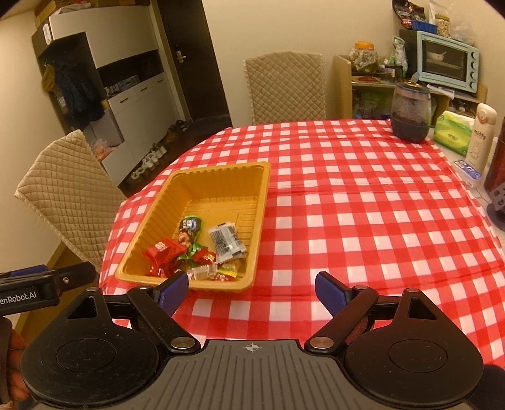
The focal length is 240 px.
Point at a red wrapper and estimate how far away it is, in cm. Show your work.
Location: (167, 249)
Edges: (158, 242), (172, 261)
Span in the image = sqrt((172 - 158)**2 + (261 - 242)**2) = 24 px
Real span ~ 3.6 cm
Distance = focal length * real span / span in the image = 240 * 3.6 / 24 = 36.0 cm
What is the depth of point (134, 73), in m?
2.218
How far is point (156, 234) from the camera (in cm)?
40.1
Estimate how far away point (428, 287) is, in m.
0.263
